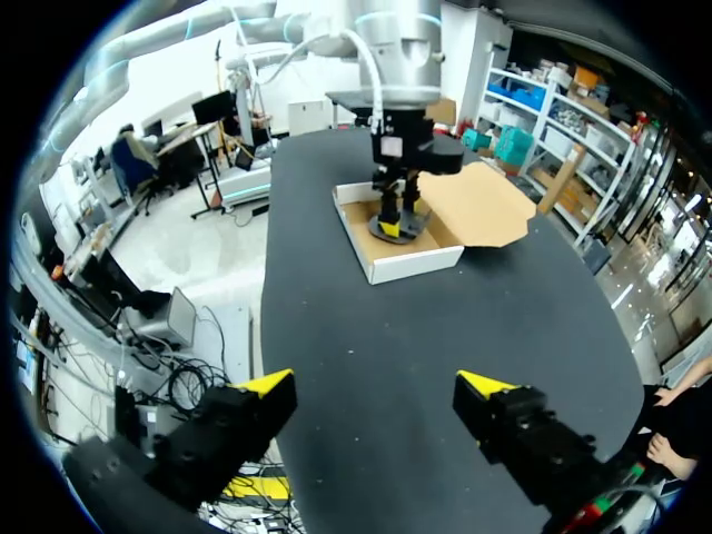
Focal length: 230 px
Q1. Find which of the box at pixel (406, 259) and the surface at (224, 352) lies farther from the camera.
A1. The surface at (224, 352)

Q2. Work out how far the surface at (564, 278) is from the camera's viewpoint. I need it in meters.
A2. 0.367 m

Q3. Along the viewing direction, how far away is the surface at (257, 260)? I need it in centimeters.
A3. 132.7 cm

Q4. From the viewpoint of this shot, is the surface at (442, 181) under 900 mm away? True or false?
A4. True

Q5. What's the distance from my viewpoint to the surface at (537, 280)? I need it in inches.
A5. 13.9 in

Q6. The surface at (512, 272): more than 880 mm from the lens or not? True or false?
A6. False

